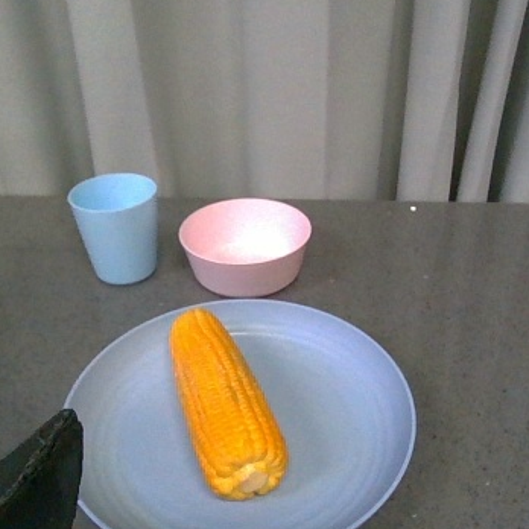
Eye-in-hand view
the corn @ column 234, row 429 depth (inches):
13.7
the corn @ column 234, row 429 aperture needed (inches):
1.9
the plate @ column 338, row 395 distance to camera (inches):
16.9
